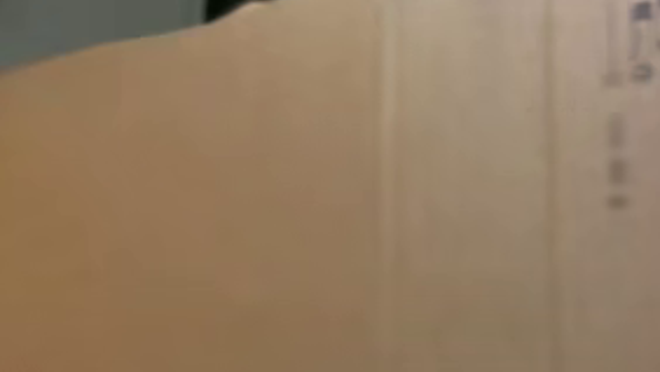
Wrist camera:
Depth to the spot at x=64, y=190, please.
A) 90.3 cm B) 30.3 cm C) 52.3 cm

A

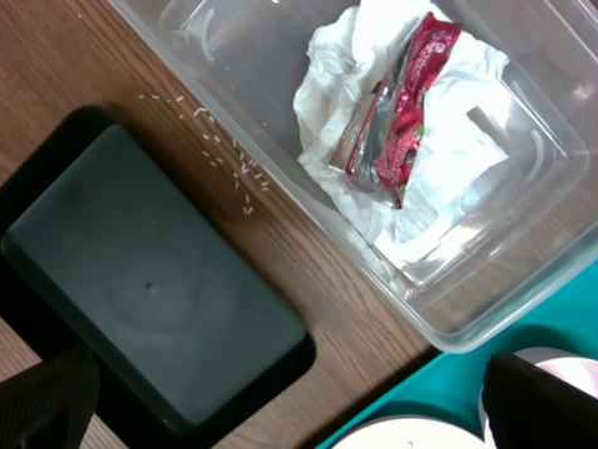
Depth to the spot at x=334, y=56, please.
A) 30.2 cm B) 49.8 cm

A

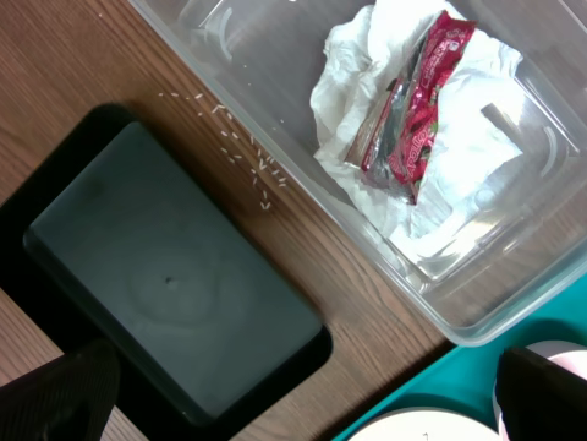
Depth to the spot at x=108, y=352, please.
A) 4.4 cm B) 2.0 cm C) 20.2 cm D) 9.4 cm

D

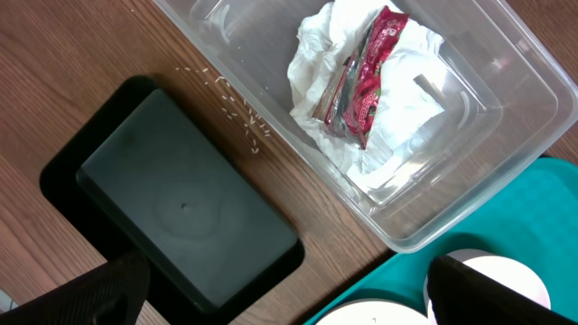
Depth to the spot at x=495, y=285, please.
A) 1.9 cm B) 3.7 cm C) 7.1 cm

C

